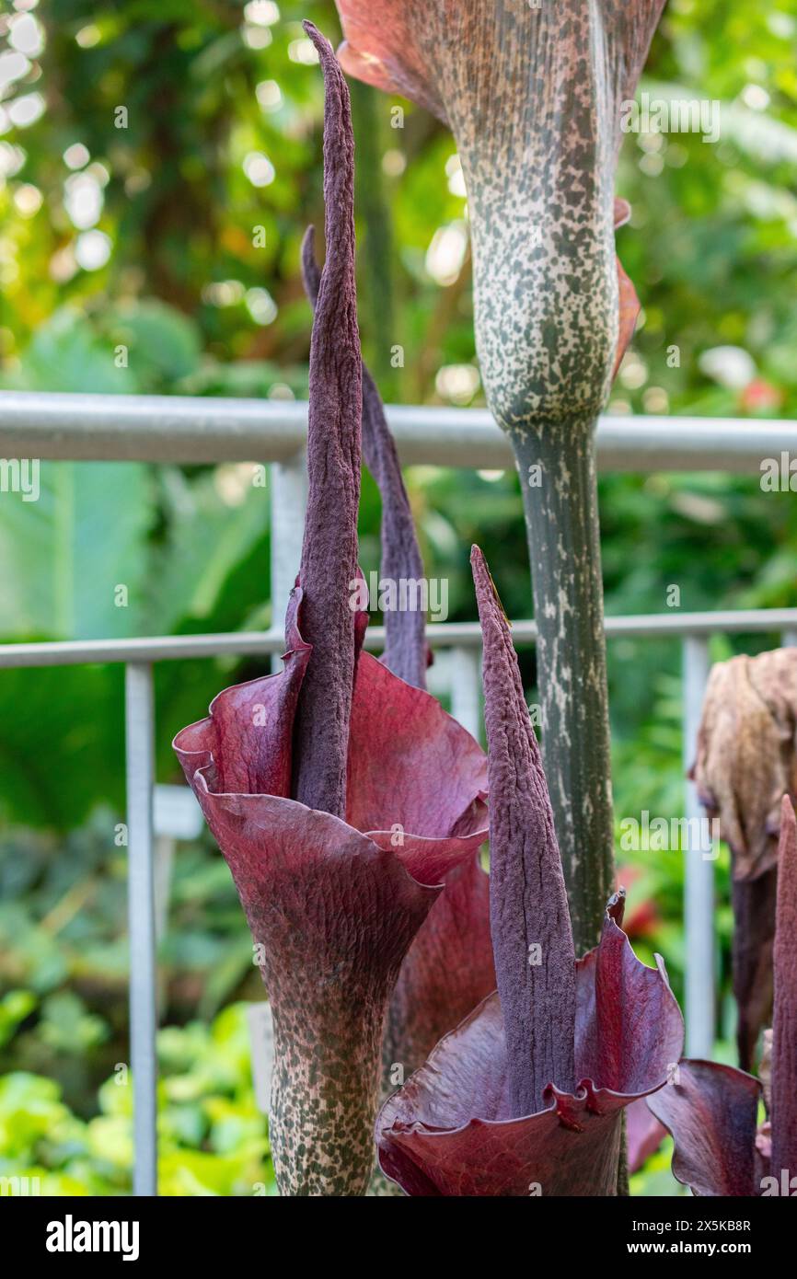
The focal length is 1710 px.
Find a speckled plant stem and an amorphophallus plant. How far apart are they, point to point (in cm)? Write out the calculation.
Speckled plant stem: at (570, 656), depth ≈ 138.7 cm
Amorphophallus plant: at (335, 776), depth ≈ 125.2 cm
Offset across the image ≈ 20.4 cm
Depth offset = 138.7 − 125.2 = 13.5 cm
Total distance = √(offset across the image² + depth offset²) = √(20.4² + 13.5²) = 24.5 cm
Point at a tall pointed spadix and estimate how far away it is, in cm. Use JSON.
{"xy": [525, 876], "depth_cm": 117.7}
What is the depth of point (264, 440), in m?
2.00
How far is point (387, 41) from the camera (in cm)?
140.7
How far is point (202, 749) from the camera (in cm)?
123.5
